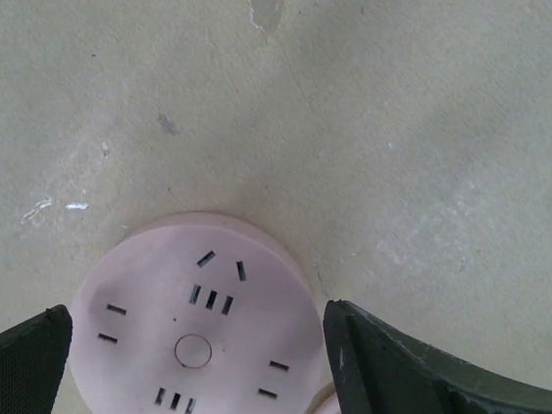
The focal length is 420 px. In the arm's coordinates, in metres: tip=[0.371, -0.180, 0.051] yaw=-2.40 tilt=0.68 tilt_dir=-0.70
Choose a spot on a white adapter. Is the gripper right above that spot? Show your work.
White adapter: pixel (197, 347)
Going straight down, the gripper lands at: (207, 300)
Gap right in the picture ≈ -0.004 m
Gap up in the picture ≈ -0.019 m
Picture right, in the arm's axes = (cos(yaw), sin(yaw)) = (cos(-2.40), sin(-2.40)) = (-0.737, -0.675)
Picture up, in the arm's axes = (-sin(yaw), cos(yaw)) = (0.675, -0.737)
Move = gap right × picture right + gap up × picture up = -0.004 × (-0.737, -0.675) + (-0.019) × (0.675, -0.737) = (-0.010, 0.017) m
New position = tip + move = (0.371, -0.180) + (-0.010, 0.017) = (0.361, -0.163) m
Length of the move = √((-0.010)² + 0.017²) = 0.01972 m
Lined up (within 0.02 m)? 0.01972 < 0.02, so yes
